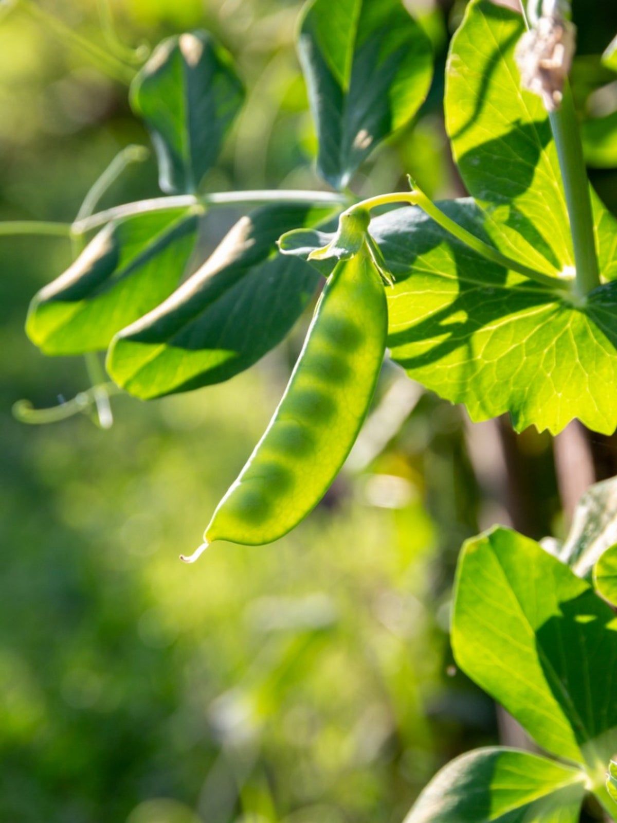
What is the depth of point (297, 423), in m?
0.561
